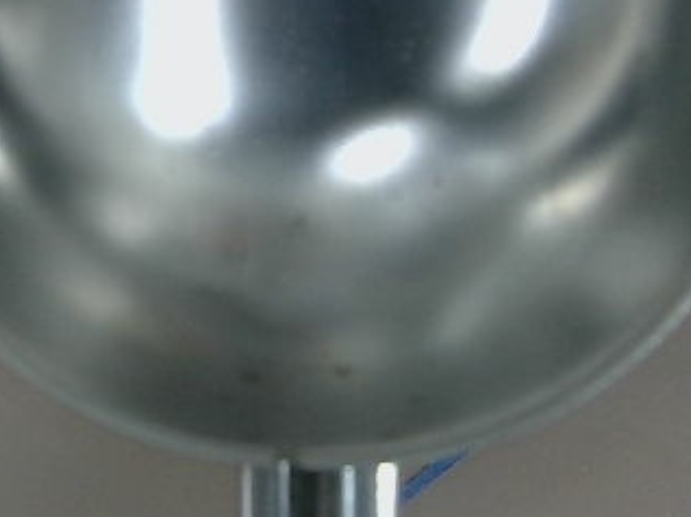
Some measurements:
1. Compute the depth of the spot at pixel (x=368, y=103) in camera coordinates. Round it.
~4 inches
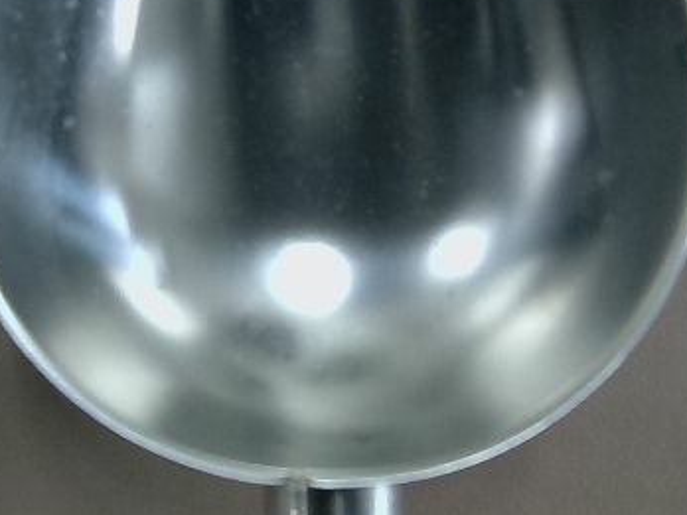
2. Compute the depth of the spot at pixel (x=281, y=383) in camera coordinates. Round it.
~5 inches
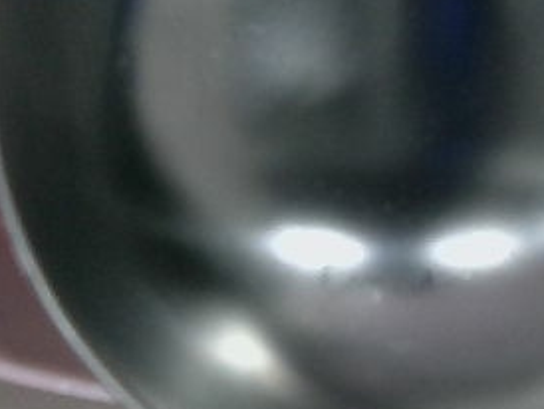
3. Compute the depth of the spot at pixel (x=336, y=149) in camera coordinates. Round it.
~5 inches
